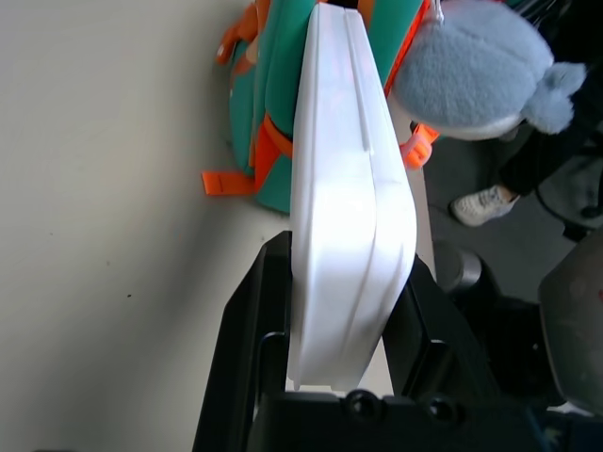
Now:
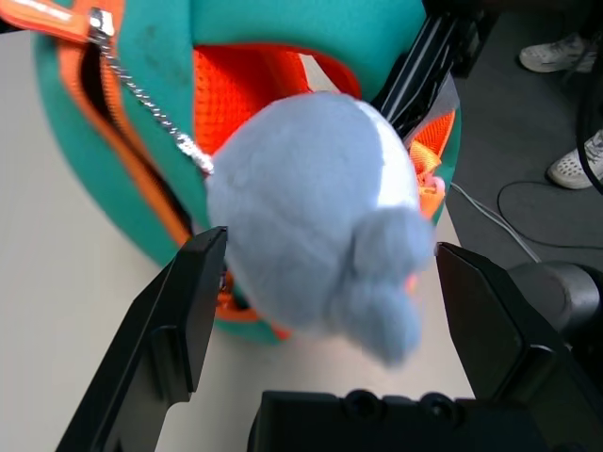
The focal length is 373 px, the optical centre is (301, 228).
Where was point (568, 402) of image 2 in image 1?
on the gripper
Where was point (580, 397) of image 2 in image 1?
on the gripper
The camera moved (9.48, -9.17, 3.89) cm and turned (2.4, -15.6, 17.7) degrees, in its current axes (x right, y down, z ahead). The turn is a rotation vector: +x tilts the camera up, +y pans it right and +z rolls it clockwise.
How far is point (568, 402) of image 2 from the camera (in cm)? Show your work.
Same point in image 1: it moves with the camera, so can't triangulate
Depth ≈ 7.0 cm
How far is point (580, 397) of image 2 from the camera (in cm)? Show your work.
Same point in image 1: it moves with the camera, so can't triangulate
Depth ≈ 6.7 cm
